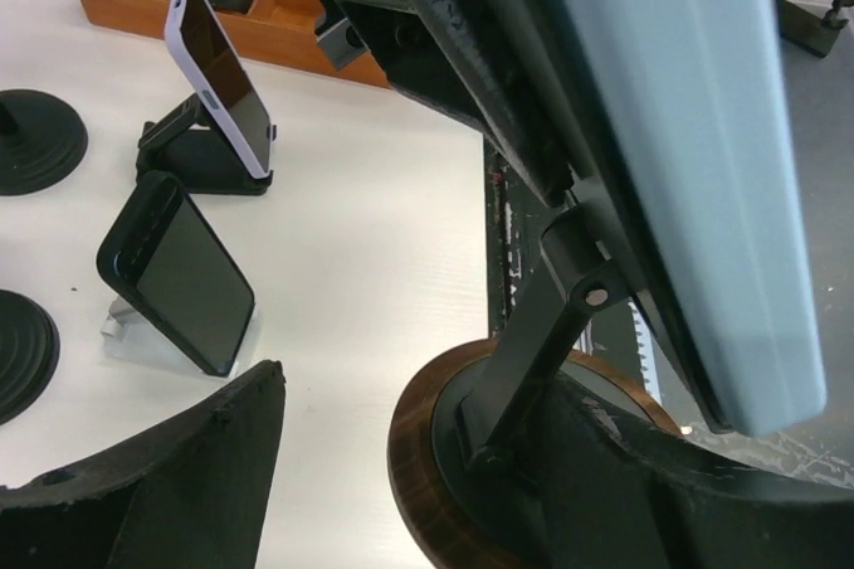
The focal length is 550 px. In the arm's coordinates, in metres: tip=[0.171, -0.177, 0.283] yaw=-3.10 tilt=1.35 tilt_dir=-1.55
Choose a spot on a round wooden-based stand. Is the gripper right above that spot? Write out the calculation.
Round wooden-based stand: pixel (473, 521)
Where the gripper would land: (373, 500)
Error right in the image ≈ 0.015 m
Error up in the image ≈ -0.040 m
Image right, in the arm's axes = (cos(yaw), sin(yaw)) = (cos(-3.10), sin(-3.10)) = (-0.999, -0.042)
Image up, in the arm's axes = (-sin(yaw), cos(yaw)) = (0.042, -0.999)
Move = error right × image right + error up × image up = 0.015 × (-0.999, -0.042) + (-0.040) × (0.042, -0.999) = (-0.017, 0.039) m
Target = tip + move = (0.171, -0.177) + (-0.017, 0.039) = (0.154, -0.138) m
Distance to move = √((-0.017)² + 0.039²) = 0.043 m
Lined up (within 0.02 m)? 0.043 ≥ 0.02, so no
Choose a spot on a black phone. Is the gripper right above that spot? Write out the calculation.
Black phone: pixel (166, 263)
Where the gripper would land: (373, 500)
Error right in the image ≈ -0.128 m
Error up in the image ≈ 0.114 m
Image right, in the arm's axes = (cos(yaw), sin(yaw)) = (cos(-3.10), sin(-3.10)) = (-0.999, -0.042)
Image up, in the arm's axes = (-sin(yaw), cos(yaw)) = (0.042, -0.999)
Move = error right × image right + error up × image up = -0.128 × (-0.999, -0.042) + 0.114 × (0.042, -0.999) = (0.133, -0.109) m
Target = tip + move = (0.171, -0.177) + (0.133, -0.109) = (0.304, -0.286) m
Distance to move = √(0.133² + (-0.109)²) = 0.172 m
Lined up (within 0.02 m)? 0.172 ≥ 0.02, so no
